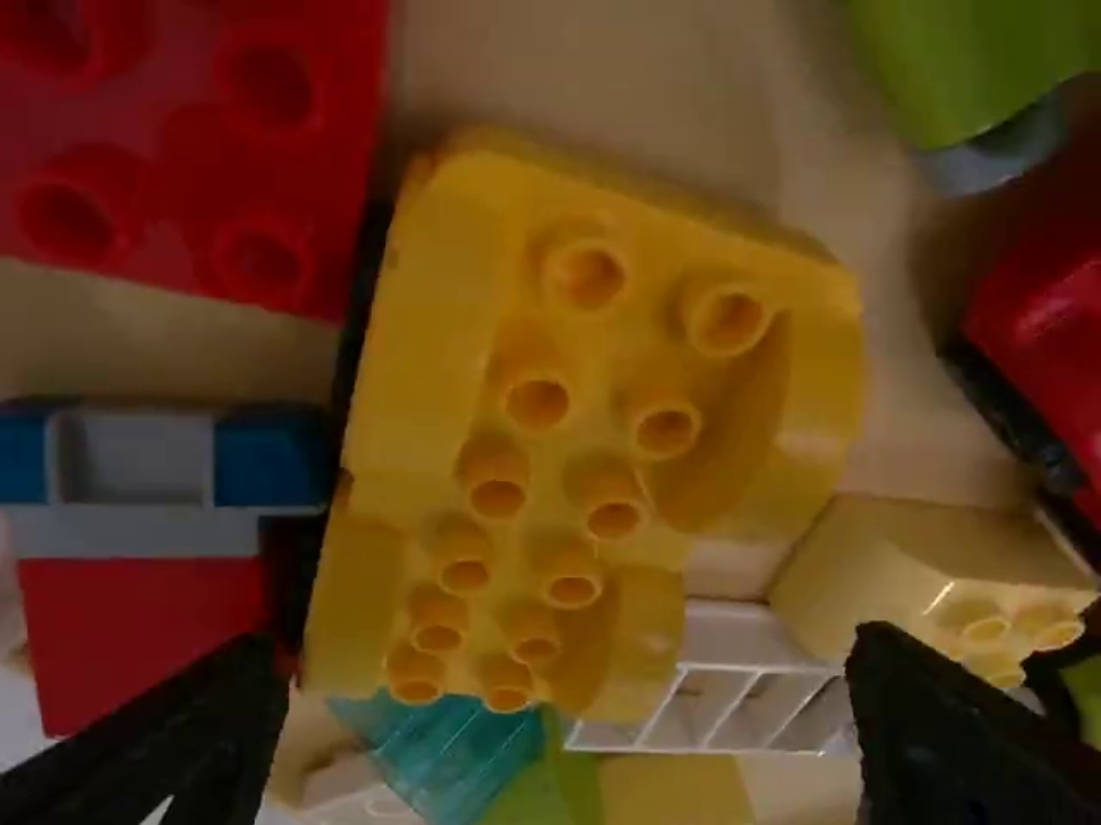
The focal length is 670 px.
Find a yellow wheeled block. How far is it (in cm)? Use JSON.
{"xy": [609, 377], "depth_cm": 8.0}
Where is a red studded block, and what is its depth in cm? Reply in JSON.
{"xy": [184, 138], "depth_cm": 6.0}
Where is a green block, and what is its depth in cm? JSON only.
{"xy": [957, 64], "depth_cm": 6.6}
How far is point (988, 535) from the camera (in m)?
0.13
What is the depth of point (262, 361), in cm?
9.7
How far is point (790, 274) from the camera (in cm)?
7.5
